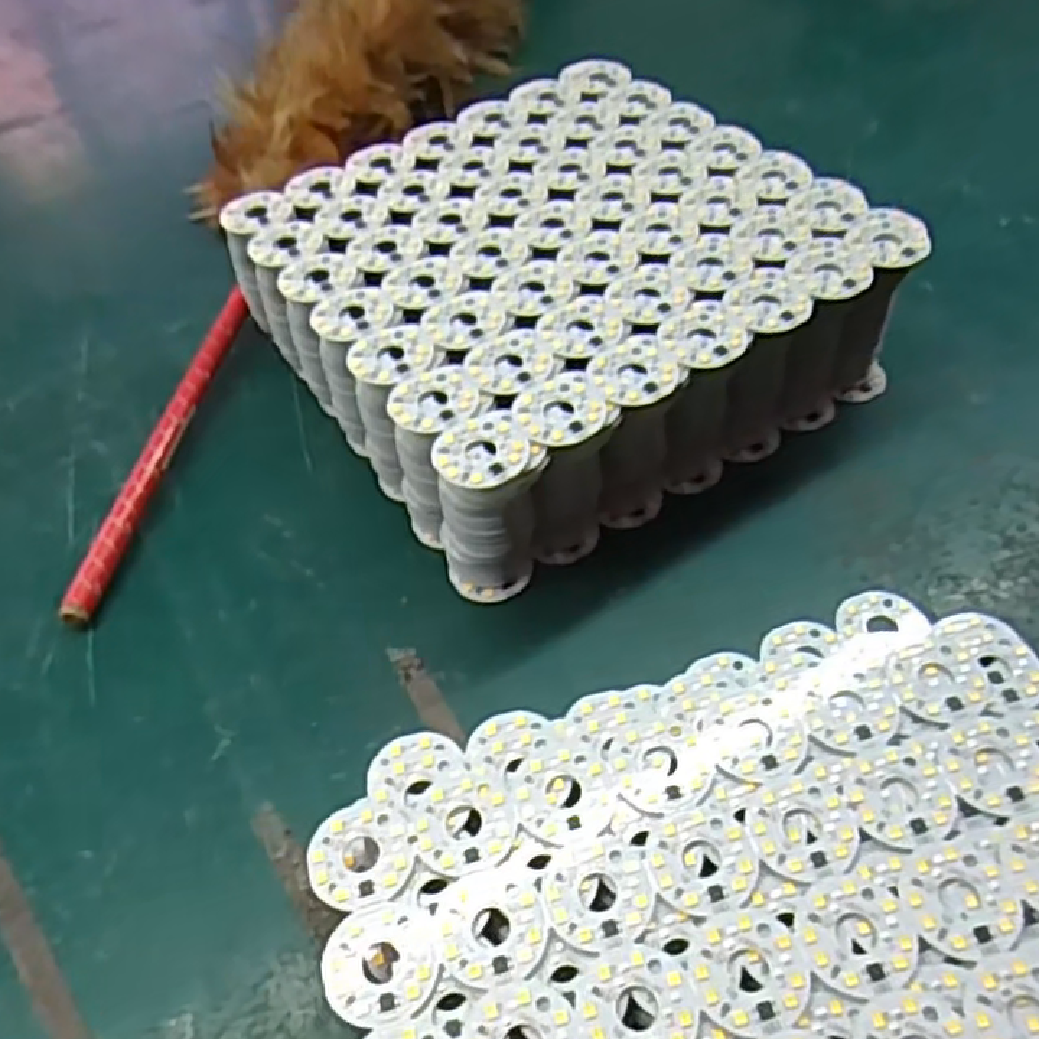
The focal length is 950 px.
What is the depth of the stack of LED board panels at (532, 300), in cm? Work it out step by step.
Endpoints: (383, 493), (904, 210)
Physical span ≈ 25.7 cm
Span in pixels = sqrt((904 - 383)^2 + (493 - 210)^2) = 593 px
Distance from the camera = focal length * physical span / span in pixels = 950 * 25.7 / 593 = 41.2 cm
